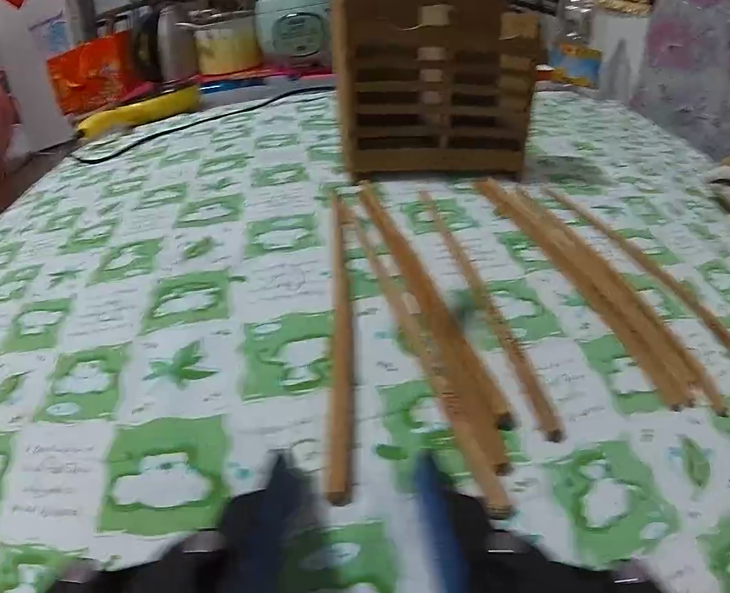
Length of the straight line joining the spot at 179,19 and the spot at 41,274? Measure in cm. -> Approximately 93.9 centimetres.
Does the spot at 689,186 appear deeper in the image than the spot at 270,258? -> Yep.
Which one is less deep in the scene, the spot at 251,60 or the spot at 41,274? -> The spot at 41,274.
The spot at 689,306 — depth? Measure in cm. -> Approximately 19.5 centimetres.
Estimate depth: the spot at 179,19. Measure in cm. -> Approximately 81.9 centimetres.
